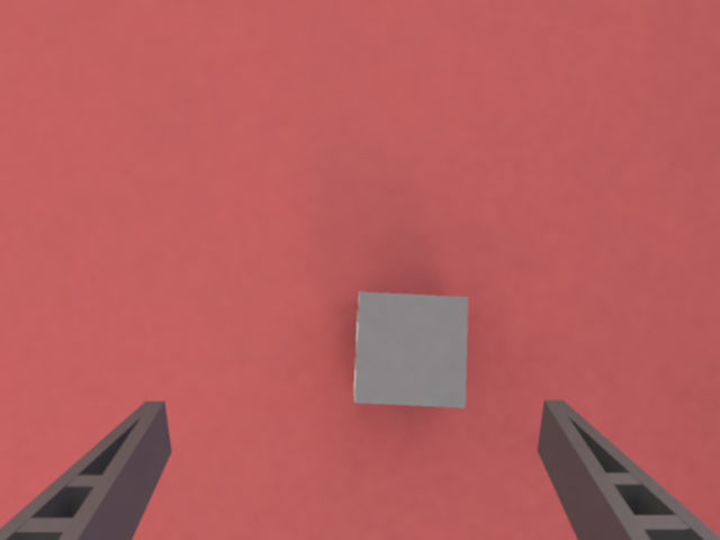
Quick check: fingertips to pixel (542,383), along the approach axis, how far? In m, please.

Around 0.114 metres.

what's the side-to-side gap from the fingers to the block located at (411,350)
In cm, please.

2.3 centimetres right.

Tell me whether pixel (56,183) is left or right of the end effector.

Left.

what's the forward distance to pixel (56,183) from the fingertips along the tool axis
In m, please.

Around 0.155 metres.

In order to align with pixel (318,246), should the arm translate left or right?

Left.

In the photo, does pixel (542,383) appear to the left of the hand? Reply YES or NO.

NO.

